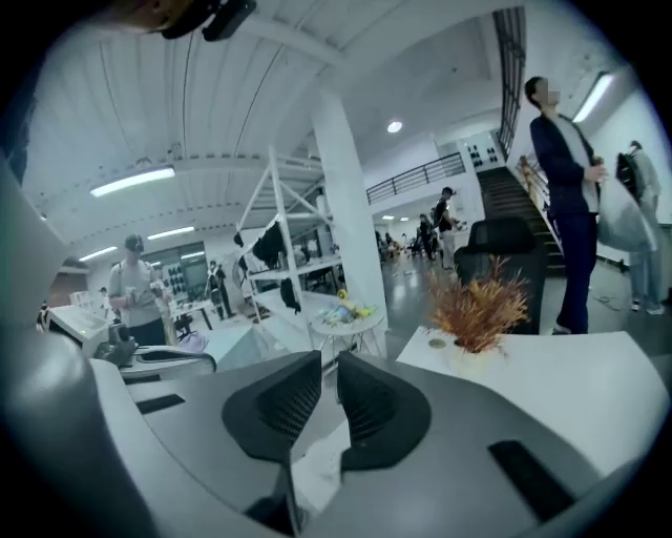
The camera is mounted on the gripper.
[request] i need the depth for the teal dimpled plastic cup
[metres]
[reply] Not in frame.
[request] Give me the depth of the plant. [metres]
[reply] Around 0.23 m.
